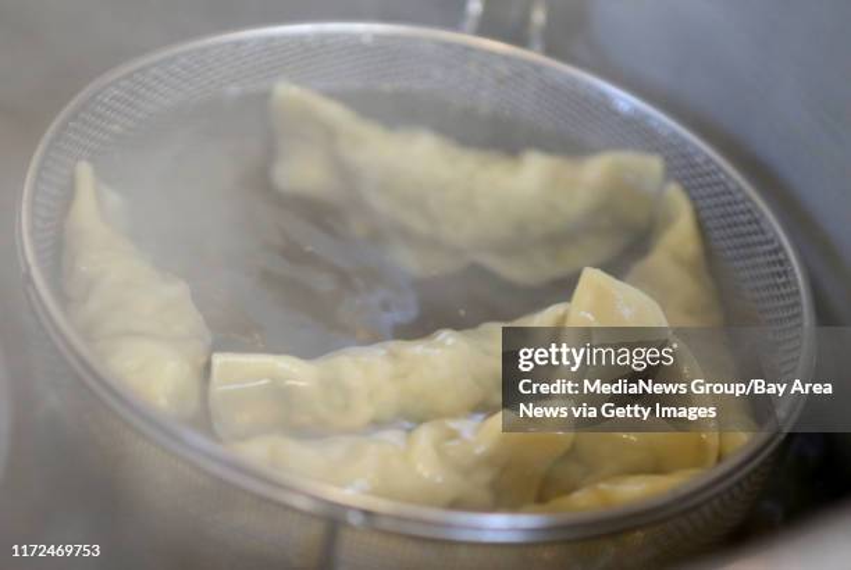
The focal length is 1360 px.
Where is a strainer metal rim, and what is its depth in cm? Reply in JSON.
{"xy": [334, 495], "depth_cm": 23.6}
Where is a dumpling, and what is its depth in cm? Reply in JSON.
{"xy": [398, 373], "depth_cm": 28.7}
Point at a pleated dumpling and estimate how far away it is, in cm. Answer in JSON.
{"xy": [462, 192], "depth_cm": 33.4}
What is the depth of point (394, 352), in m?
0.29
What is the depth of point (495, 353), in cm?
28.7
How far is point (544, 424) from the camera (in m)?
0.27
